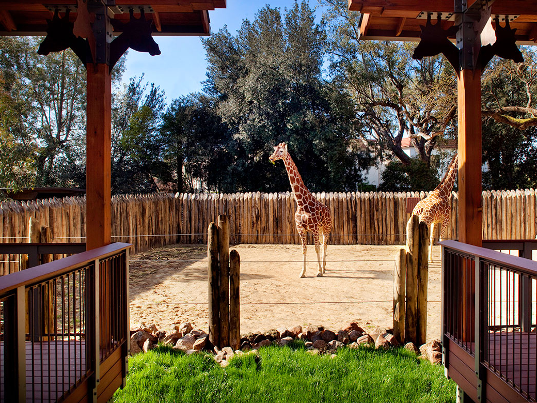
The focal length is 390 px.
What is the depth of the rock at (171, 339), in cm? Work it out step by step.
Opposite edges: (177, 331), (166, 344)
Real size: about 16.2 cm
Apparent size = sqrt((177 - 166)^2 + (344 - 331)^2) = 17 px
Distance = focal length * real size / apparent size = 390 * 16.2 / 17 = 371.6 cm
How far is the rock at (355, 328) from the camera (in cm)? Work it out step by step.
Opposite edges: (344, 329), (364, 330)
Real size: about 20.8 cm
Apparent size = sqrt((364 - 344)^2 + (330 - 329)^2) = 20 px
Distance = focal length * real size / apparent size = 390 * 20.8 / 20 = 405.6 cm
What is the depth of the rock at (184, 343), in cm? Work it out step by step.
Opposite edges: (174, 347), (195, 339)
Real size: about 21.2 cm
Apparent size = sqrt((195 - 174)^2 + (347 - 339)^2) = 22 px
Distance = focal length * real size / apparent size = 390 * 21.2 / 22 = 375.8 cm
